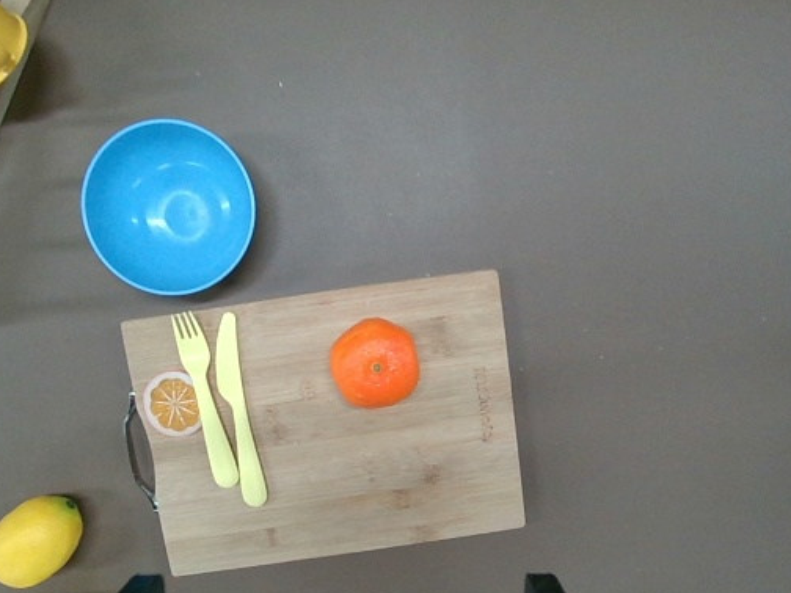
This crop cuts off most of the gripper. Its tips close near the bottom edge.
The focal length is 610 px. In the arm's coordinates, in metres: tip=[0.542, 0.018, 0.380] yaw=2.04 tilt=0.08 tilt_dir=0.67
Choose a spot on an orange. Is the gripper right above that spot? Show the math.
Orange: at (374, 358)
Going straight down, the gripper lands at: (365, 371)
Offset right in the image: about 0.007 m
Offset up in the image: about 0.010 m
Image right, in the arm's axes = (cos(yaw), sin(yaw)) = (cos(2.04), sin(2.04)) = (-0.452, 0.892)
Image up, in the arm's axes = (-sin(yaw), cos(yaw)) = (-0.892, -0.452)
Move = offset right * image right + offset up * image up = 0.007 * (-0.452, 0.892) + 0.010 * (-0.892, -0.452) = (-0.012, 0.002) m
Goal = tip + move = (0.542, 0.018) + (-0.012, 0.002) = (0.530, 0.020) m
Distance to move = sqrt((-0.012)^2 + 0.002^2) = 0.012 m
Lined up (within 0.02 m)? 0.012 < 0.02, so yes
